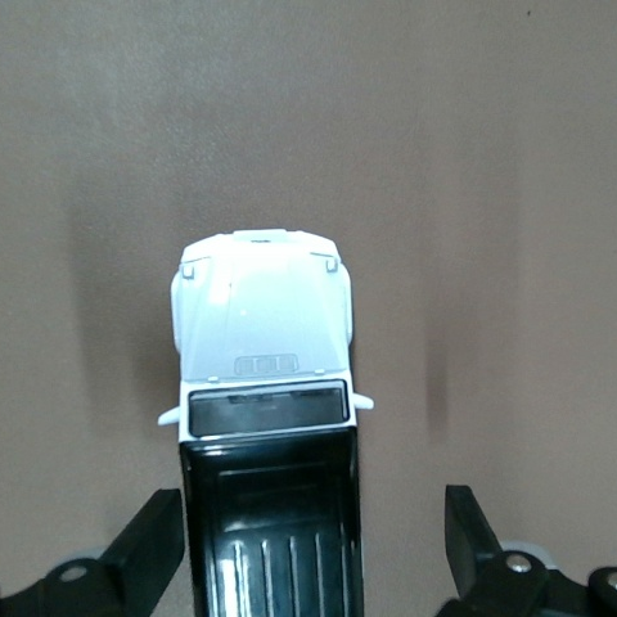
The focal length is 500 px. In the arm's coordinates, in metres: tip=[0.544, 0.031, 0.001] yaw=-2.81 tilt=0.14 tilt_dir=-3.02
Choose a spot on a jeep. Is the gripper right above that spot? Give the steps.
Jeep: at (264, 384)
Where the gripper would land: (315, 502)
Gap right in the image ≈ -0.015 m
Gap up in the image ≈ 0.049 m
Image right, in the arm's axes = (cos(yaw), sin(yaw)) = (cos(-2.81), sin(-2.81)) = (-0.946, -0.326)
Image up, in the arm's axes = (-sin(yaw), cos(yaw)) = (0.326, -0.946)
Move = gap right × image right + gap up × image up = -0.015 × (-0.946, -0.326) + 0.049 × (0.326, -0.946) = (0.030, -0.041) m
Goal = tip + move = (0.544, 0.031) + (0.030, -0.041) = (0.574, -0.010) m
Length of the move = √(0.030² + (-0.041)²) = 0.051 m
Lined up (within 0.02 m)? 0.051 ≥ 0.02, so no
